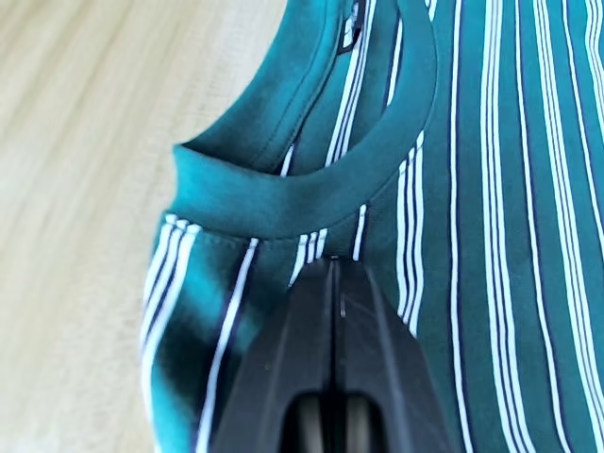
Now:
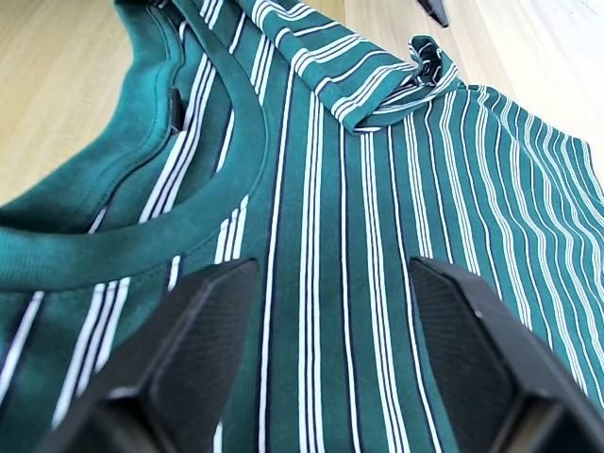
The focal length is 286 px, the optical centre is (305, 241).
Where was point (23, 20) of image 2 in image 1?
out of view
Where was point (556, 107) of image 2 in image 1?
out of view
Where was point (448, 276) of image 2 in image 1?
on the gripper
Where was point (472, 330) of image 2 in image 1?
on the gripper
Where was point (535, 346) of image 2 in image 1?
on the gripper
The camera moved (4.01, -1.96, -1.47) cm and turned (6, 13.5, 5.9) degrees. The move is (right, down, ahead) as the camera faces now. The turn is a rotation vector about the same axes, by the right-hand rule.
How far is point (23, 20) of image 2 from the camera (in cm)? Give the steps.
In image 1: out of view, so can't triangulate
Depth ~ 13.9 cm
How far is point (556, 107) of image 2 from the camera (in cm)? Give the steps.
In image 1: out of view, so can't triangulate
Depth ~ 36.0 cm
